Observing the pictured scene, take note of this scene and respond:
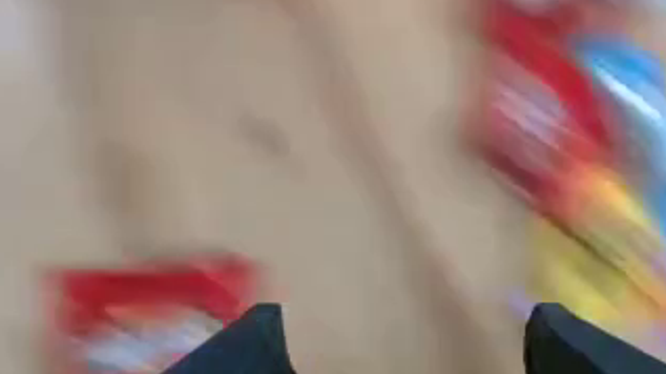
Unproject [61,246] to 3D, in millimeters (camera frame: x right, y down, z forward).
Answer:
(-114, 26, 291)

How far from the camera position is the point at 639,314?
0.28 metres

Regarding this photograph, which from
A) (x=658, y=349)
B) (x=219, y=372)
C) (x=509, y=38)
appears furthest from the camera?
(x=509, y=38)

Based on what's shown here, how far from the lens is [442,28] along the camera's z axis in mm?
335

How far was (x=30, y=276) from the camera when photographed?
0.939ft

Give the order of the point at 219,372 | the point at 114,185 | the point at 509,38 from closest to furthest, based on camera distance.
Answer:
the point at 219,372 < the point at 114,185 < the point at 509,38

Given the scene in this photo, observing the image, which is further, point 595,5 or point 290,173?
point 595,5

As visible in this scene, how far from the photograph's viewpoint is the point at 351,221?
0.30m

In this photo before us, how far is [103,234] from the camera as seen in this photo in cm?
29.3

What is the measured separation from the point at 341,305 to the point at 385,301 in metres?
0.02

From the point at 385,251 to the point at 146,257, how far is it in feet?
0.34

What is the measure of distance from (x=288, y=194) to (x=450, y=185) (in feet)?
0.24

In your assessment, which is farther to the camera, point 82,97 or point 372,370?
point 82,97

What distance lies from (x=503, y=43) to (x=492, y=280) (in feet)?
0.38

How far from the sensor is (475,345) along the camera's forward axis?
11.26 inches

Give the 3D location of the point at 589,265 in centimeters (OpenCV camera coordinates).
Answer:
(11.0, 3.4, 28.8)

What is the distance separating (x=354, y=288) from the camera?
291 millimetres

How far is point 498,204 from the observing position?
0.31 meters

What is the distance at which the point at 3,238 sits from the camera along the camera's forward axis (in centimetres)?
29.1

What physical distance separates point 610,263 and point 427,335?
0.08m

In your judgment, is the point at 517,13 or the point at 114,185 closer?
the point at 114,185

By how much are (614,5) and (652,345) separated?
169 millimetres

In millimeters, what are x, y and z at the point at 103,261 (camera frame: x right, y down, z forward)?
(-96, 32, 290)
